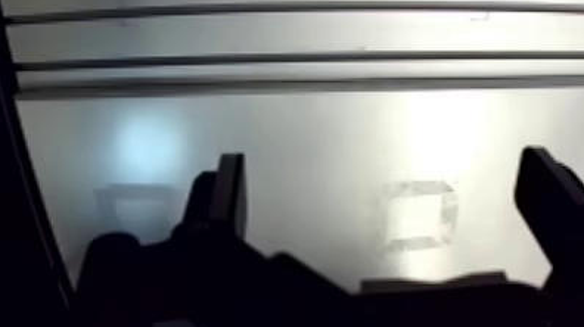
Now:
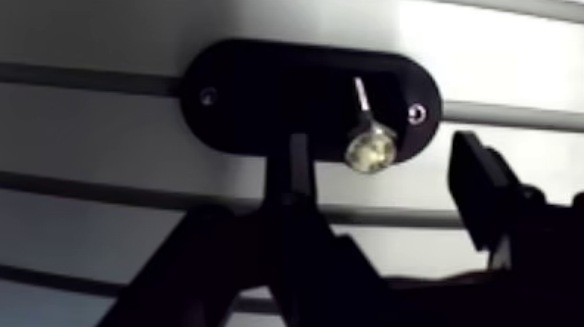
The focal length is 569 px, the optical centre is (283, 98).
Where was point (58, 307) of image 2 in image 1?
out of view
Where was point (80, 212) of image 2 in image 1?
out of view
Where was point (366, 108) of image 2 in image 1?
out of view
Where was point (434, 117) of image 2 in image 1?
out of view
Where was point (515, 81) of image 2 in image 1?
out of view
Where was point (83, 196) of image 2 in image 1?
out of view
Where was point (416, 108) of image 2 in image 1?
out of view
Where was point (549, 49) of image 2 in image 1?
out of view
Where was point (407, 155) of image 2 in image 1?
out of view
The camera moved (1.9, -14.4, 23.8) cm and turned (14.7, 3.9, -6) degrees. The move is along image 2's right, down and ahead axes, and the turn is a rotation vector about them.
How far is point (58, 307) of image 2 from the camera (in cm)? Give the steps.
Match in image 1: out of view, so can't triangulate
Estimated depth ≈ 24.8 cm
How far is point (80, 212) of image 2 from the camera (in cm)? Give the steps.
Match in image 1: out of view, so can't triangulate
Estimated depth ≈ 23.7 cm
